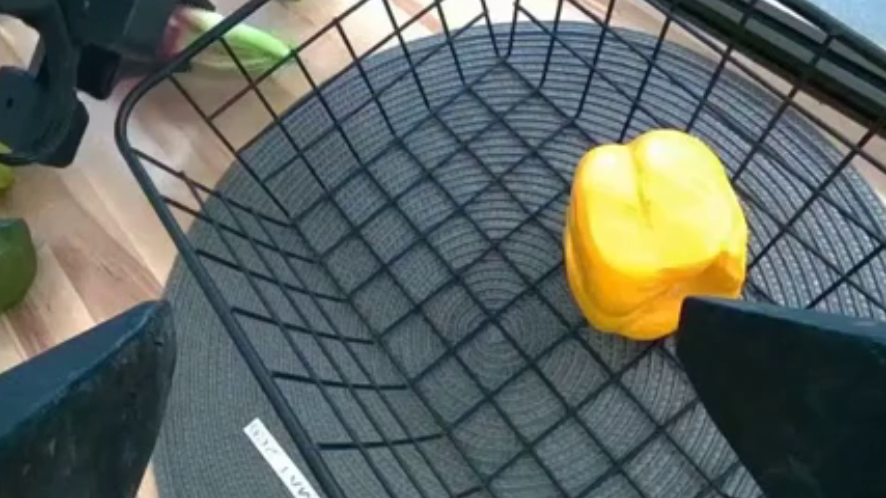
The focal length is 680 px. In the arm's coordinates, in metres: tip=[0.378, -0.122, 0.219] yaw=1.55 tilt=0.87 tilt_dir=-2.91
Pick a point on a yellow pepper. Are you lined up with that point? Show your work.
Yellow pepper: at (650, 235)
Spot straight below the gripper: (532, 474)
Gap right in the picture ≈ 0.058 m
Gap up in the picture ≈ 0.078 m
Picture right, in the arm's axes = (cos(yaw), sin(yaw)) = (cos(1.55), sin(1.55)) = (0.021, 1.000)
Picture up, in the arm's axes = (-sin(yaw), cos(yaw)) = (-1.000, 0.021)
Move = gap right · picture right + gap up · picture up = 0.058 · (0.021, 1.000) + 0.078 · (-1.000, 0.021) = (-0.077, 0.060) m
New position = tip + move = (0.378, -0.122) + (-0.077, 0.060) = (0.301, -0.062) m
Distance to move = √((-0.077)² + 0.060²) = 0.098 m
Lined up (within 0.02 m)? 0.098 ≥ 0.02, so no
